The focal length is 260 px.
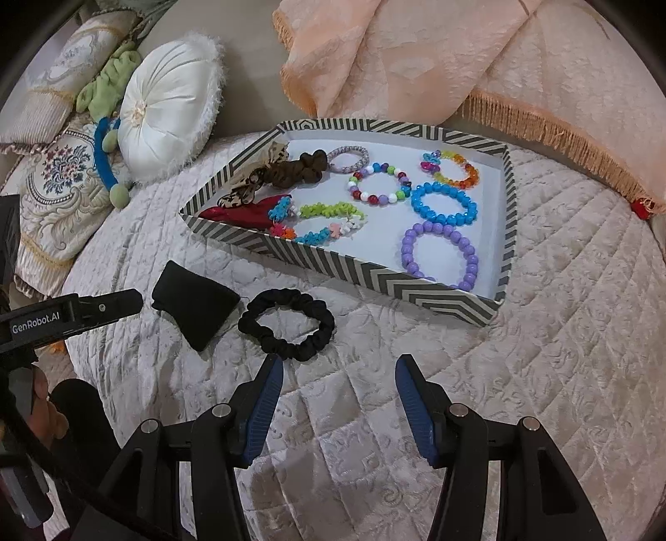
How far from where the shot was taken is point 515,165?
0.800 ft

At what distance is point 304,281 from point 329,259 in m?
0.04

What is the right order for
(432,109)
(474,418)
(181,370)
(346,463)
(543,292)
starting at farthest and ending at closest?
(432,109)
(181,370)
(543,292)
(346,463)
(474,418)

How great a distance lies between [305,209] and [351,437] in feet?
0.65

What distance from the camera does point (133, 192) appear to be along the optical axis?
48.1cm

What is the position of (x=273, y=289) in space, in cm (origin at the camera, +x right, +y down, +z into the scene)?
(-4.8, -0.5, 19.5)

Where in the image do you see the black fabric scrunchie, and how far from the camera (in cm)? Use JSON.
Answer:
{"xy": [287, 324], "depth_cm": 18.8}

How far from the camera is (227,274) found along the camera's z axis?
0.753ft

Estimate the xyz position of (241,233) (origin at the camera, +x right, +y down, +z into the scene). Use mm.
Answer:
(-81, -53, 208)

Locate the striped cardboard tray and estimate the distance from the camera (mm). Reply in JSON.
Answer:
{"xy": [345, 266], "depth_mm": 174}

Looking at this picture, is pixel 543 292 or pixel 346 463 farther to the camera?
pixel 543 292

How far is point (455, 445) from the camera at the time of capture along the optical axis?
6.2 cm

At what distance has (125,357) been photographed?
0.20 m

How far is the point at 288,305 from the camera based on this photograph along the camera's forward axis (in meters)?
0.19

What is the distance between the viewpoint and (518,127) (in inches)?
9.29

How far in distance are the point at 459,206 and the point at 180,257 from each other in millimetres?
311

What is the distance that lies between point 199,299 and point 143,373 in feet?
0.33

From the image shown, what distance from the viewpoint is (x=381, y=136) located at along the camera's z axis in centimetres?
29.1
